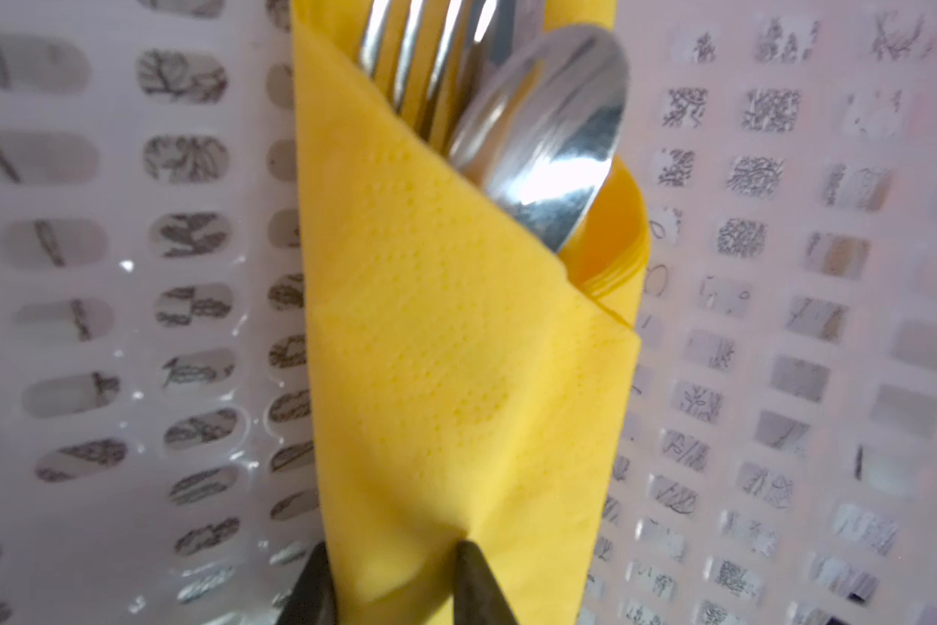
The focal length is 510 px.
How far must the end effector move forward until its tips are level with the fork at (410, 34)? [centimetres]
1.0 cm
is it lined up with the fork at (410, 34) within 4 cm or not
No
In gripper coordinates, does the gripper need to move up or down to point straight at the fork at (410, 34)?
Up
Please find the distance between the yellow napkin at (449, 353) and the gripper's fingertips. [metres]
0.049 m
